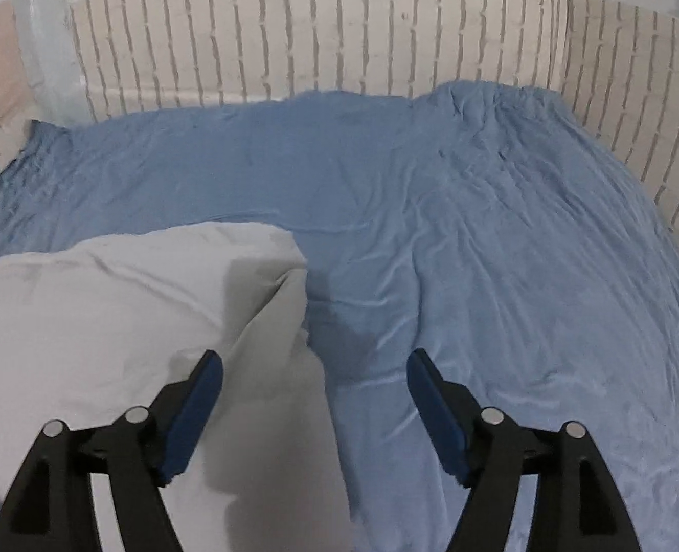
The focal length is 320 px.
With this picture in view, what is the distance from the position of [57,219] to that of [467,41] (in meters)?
1.257

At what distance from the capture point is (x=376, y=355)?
0.316 meters

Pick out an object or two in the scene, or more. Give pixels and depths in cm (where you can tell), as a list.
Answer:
- brick-pattern wall [363, 24]: 72.8 cm
- garment [118, 331]

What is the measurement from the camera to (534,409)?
0.264 meters

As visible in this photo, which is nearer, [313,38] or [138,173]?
[138,173]

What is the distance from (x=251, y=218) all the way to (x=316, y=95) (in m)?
0.591

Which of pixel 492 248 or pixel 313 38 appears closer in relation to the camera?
pixel 492 248

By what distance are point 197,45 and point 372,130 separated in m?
0.653

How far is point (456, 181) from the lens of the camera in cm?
55.0

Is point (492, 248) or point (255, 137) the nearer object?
point (492, 248)

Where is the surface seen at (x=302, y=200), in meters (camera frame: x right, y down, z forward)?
(-0.059, -0.120, 0.490)

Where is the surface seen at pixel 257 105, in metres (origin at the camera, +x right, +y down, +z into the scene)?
(-0.229, -0.496, 0.793)

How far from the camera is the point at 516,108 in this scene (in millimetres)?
737

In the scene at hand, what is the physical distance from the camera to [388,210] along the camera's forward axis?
18.54 inches

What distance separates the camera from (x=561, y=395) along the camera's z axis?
271mm

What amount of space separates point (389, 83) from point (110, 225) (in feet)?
2.957

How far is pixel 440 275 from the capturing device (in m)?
0.384

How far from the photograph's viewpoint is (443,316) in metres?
0.343
